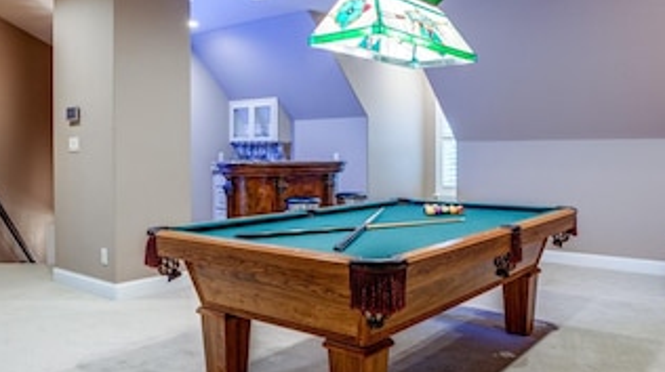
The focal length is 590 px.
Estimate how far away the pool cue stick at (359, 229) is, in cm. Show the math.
Endpoints: (334, 251), (386, 205)
True size ≈ 33.0 cm
Apparent size = √((386 - 334)² + (251 - 205)²) = 69 px
Distance from the camera = focal length · true size / apparent size = 590 · 33.0 / 69 = 282.2 cm
